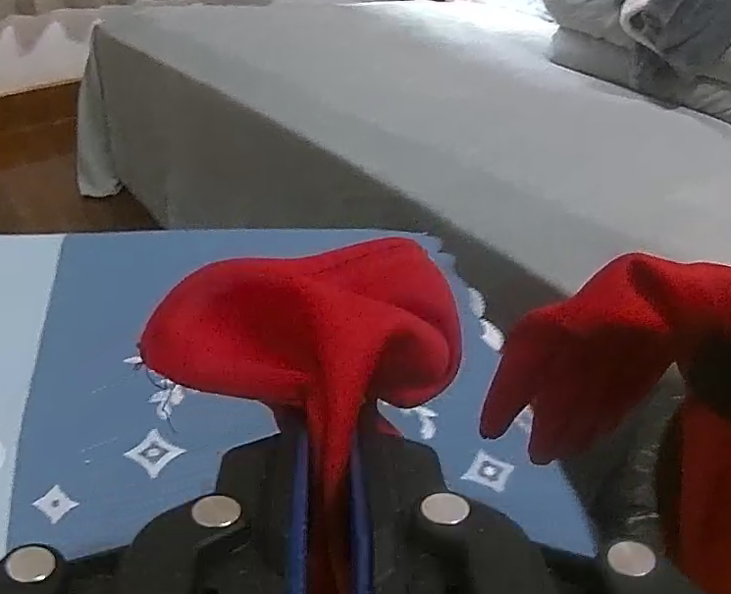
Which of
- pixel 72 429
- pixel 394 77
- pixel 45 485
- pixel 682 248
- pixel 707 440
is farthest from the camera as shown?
pixel 394 77

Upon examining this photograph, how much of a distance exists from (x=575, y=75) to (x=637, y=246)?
1.017 metres

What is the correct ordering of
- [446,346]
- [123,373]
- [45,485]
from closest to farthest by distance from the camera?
[446,346] < [45,485] < [123,373]

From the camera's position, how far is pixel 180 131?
1225 mm

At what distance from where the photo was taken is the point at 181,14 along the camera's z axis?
1441 millimetres

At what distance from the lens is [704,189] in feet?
2.863

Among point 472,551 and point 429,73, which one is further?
point 429,73

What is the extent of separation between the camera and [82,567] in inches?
2.82

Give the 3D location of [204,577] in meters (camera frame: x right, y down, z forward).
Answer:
(-0.021, 0.038, 0.072)

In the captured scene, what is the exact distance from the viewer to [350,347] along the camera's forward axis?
0.107 metres

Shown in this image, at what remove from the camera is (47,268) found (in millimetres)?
429

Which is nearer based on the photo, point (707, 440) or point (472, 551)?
point (472, 551)

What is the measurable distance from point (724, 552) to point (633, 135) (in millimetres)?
1076

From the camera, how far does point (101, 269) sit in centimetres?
43.9

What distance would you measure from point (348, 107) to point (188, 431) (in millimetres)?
743

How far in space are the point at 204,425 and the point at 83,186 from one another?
1475 mm

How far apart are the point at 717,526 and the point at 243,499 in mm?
141

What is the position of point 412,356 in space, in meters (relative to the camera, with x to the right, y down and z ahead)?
(0.010, 0.012, 0.121)

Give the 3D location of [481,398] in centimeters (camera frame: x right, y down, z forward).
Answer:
(7.6, 6.7, 38.6)

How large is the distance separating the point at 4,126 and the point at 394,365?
2.181 metres

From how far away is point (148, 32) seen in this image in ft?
4.376

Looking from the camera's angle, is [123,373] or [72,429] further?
[123,373]

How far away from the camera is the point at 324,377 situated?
0.106m
